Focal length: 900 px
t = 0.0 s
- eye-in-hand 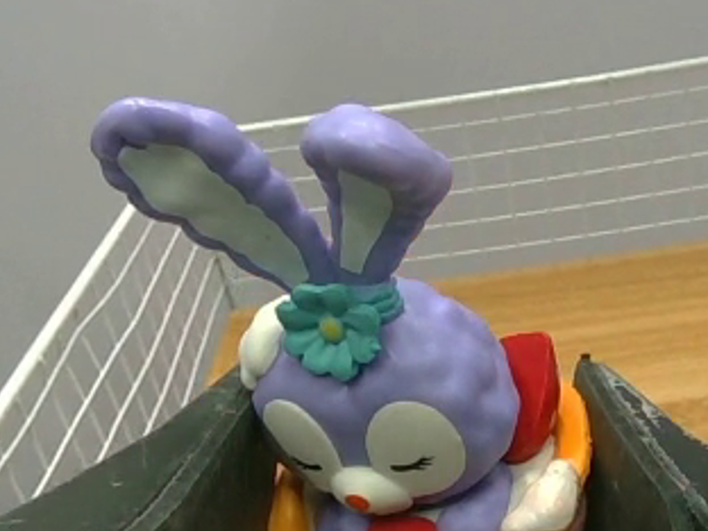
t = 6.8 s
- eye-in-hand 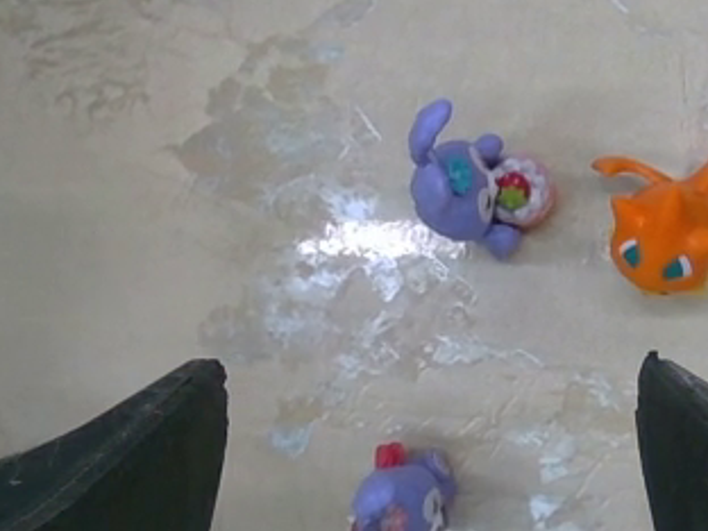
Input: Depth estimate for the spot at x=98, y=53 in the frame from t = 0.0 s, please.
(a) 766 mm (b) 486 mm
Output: b
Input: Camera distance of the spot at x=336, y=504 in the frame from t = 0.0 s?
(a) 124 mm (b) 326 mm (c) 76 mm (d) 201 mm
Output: a
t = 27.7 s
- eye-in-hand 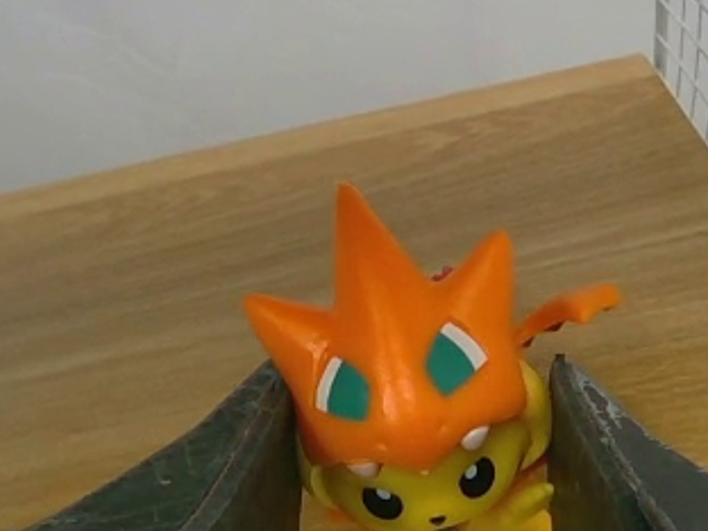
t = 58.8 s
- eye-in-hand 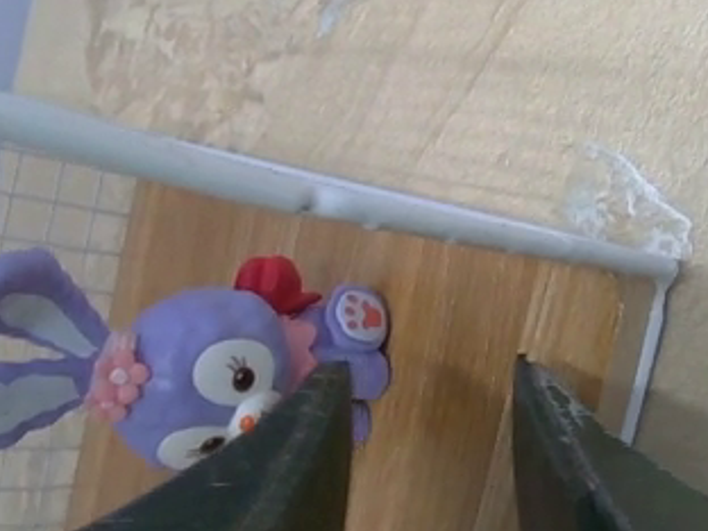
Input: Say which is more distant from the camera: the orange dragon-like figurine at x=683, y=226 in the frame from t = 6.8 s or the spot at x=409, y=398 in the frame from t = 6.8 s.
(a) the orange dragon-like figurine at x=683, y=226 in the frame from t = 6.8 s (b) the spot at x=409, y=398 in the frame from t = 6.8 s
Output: b
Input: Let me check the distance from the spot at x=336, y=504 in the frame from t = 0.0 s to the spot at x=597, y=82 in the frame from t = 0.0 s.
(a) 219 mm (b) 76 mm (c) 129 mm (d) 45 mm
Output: a
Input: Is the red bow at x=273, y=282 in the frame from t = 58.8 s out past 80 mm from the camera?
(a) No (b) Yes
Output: b
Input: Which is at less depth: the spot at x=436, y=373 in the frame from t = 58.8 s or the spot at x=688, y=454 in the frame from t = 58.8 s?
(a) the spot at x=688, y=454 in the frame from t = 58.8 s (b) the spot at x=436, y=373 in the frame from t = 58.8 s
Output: a
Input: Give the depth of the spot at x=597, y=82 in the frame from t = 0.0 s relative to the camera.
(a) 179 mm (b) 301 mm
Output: b
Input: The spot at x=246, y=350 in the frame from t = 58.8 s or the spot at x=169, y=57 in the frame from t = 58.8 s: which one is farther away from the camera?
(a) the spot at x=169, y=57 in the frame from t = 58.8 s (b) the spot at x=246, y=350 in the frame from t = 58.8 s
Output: a
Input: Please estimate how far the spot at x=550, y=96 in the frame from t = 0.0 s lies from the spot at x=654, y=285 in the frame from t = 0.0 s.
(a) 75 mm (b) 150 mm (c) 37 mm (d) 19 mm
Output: a
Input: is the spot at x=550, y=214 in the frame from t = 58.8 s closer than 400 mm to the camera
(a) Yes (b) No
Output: a
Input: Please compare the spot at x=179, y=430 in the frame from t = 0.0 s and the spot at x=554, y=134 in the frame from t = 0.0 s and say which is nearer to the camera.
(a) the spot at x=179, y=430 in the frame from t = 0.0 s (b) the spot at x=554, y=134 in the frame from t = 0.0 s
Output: a
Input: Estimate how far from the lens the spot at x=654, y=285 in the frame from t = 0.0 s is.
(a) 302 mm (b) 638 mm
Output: a
